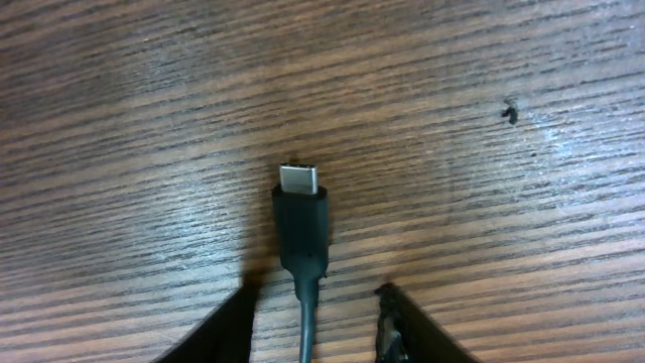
Is the separation between the spot at <588, 67> and the camera under 2.7 centimeters? (yes/no)
=> no
i need the depth for the spot at <338, 51>
=> 6.2 centimeters.
Order the spot at <533, 130> and the spot at <191, 323> by distance to the camera: which is closest?
=> Going with the spot at <533, 130>.
The spot at <338, 51> is how far from the spot at <201, 98>?
=> 2.9 centimeters
What's the distance to the spot at <201, 98> from the camera position?
=> 6.7 centimeters.
what depth is the spot at <43, 256> at
=> Around 8.8 centimeters.
From the spot at <191, 323>, how far is the spot at <43, 256>?
=> Best guess: 4.5 centimeters.
Tell me the distance from the camera to the spot at <139, 178>.
=> The depth is 7.6 centimeters.
